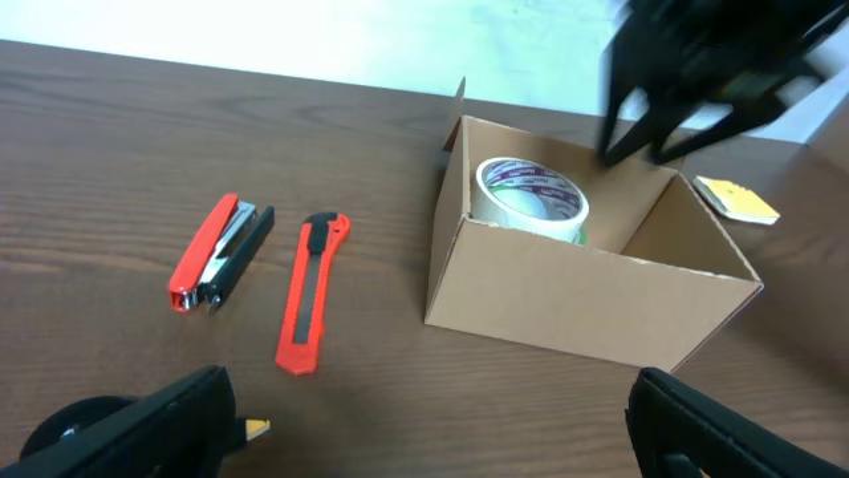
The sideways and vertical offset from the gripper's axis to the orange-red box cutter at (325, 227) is 8.1 centimetres left and 6.9 centimetres down.
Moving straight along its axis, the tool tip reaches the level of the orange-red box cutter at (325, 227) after 23.9 centimetres.
